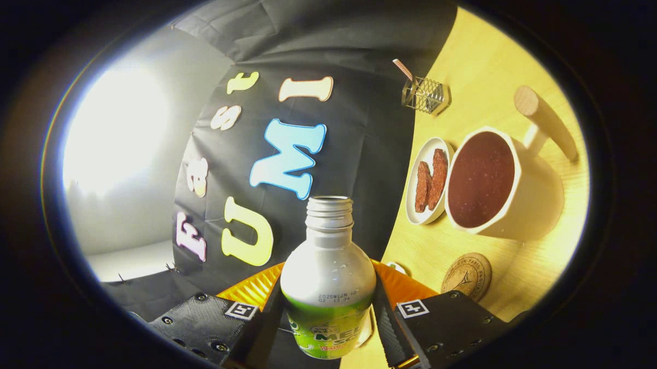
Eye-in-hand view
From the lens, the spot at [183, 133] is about 92.2 cm away.
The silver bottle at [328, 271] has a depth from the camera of 8.9 cm.
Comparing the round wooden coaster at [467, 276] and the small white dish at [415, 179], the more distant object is the small white dish.
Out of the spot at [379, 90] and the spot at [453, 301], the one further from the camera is the spot at [379, 90].
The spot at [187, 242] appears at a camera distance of 81.7 cm.
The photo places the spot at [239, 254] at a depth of 71.5 cm.
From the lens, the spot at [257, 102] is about 81.1 cm away.
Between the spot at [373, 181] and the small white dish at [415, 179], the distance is 26.1 cm.
